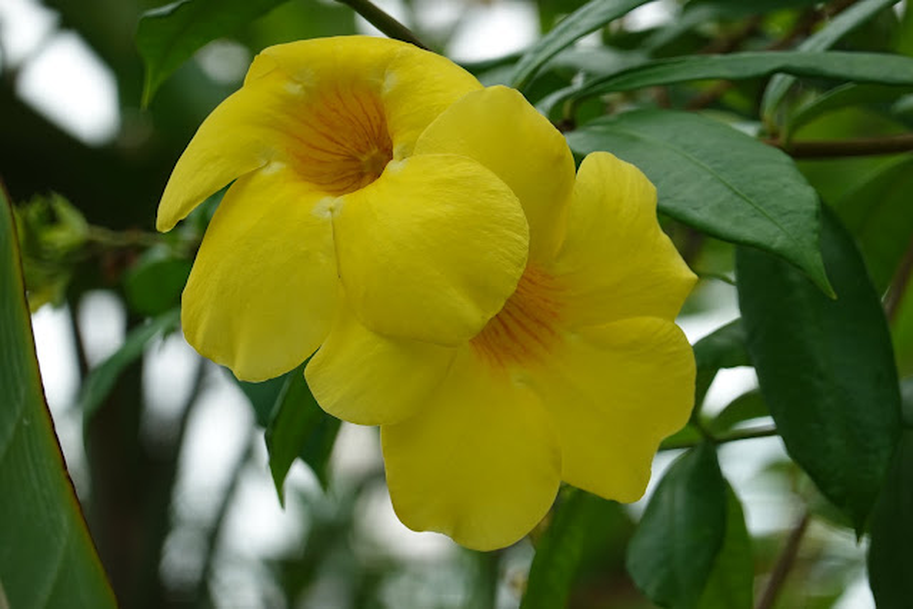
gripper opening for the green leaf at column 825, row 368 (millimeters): 35
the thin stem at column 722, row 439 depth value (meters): 0.48
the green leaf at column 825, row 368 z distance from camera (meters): 0.41
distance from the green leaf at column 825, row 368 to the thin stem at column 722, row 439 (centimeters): 8
